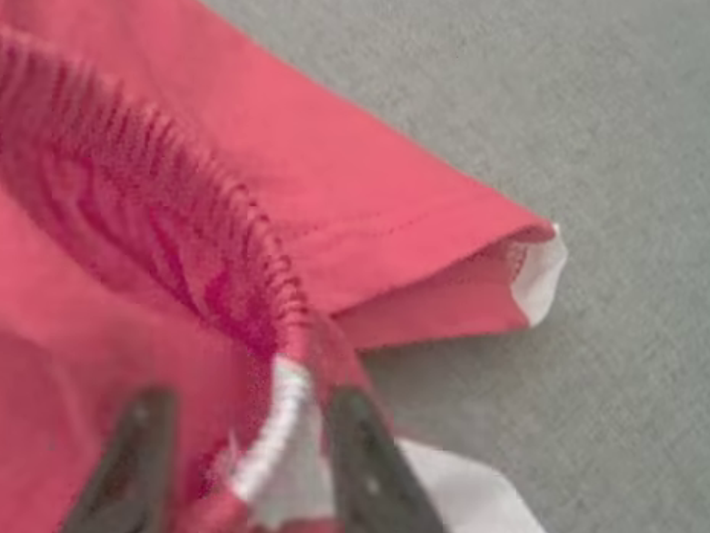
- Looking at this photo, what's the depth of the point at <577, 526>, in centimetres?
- 17.4 centimetres.
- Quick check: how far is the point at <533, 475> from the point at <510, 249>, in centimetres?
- 5.2 centimetres.
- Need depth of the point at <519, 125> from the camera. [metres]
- 0.240 metres.
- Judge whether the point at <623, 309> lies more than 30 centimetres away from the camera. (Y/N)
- N.
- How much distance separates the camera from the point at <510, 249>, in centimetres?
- 17.8 centimetres.
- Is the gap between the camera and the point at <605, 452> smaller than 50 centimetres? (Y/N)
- Y.
